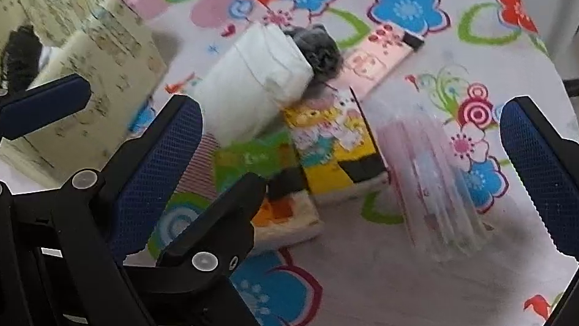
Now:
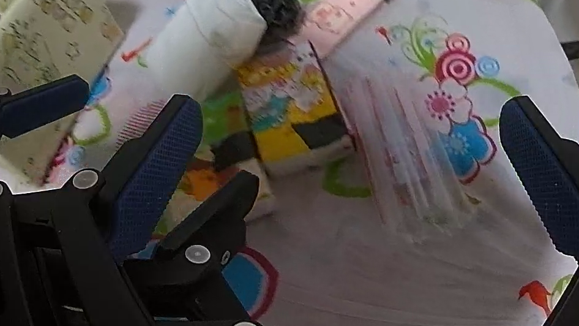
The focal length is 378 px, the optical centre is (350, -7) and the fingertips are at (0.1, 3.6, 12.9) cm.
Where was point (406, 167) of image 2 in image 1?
[435, 199]
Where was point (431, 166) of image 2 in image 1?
[456, 199]
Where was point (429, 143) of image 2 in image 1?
[453, 179]
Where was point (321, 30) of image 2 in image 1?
[357, 76]
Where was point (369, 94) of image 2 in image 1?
[402, 134]
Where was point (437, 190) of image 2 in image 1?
[460, 218]
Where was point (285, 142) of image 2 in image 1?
[332, 177]
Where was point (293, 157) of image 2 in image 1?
[339, 189]
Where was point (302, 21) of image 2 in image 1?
[340, 67]
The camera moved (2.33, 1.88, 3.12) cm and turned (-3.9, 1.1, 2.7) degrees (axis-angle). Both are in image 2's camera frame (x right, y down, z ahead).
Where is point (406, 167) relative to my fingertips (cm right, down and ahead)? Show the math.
Same point in image 1: (435, 199)
Lens distortion: too large to triangulate
Depth ≈ 17.0 cm
Right of the camera ≈ 2.8 cm
Down from the camera ≈ 8.5 cm
From the fingertips = (right, down, depth) - fingertips = (2.8, 8.5, 17.0) - (0.1, 3.6, 12.9) = (2.7, 4.9, 4.1) cm
Would the fingertips close on that exact spot? no
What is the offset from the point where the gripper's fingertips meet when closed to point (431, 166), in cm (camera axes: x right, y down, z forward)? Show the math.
Same point in image 1: (456, 199)
Lens distortion: too large to triangulate
Depth ≈ 17.0 cm
Right of the camera ≈ 4.0 cm
Down from the camera ≈ 8.6 cm
From the fingertips = (right, down, depth) - fingertips = (4.0, 8.6, 17.0) - (0.1, 3.6, 12.9) = (3.9, 5.0, 4.1) cm
Would the fingertips close on that exact spot? no
